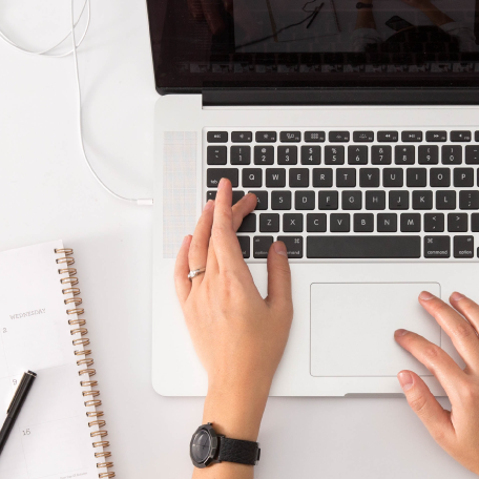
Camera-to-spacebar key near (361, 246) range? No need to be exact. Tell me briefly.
The depth is 27 in.
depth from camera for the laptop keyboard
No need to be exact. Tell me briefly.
I'd estimate 27 in.
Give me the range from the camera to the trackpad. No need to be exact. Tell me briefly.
That's 27 in.
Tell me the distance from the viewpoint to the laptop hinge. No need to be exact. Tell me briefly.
Depth: 27 in.
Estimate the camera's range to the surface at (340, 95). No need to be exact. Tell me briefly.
It's roughly 27 in from the lens.
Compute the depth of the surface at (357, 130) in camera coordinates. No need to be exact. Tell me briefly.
27 in, roughly.
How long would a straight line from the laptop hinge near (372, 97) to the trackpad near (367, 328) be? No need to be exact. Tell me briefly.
About 7 in apart.
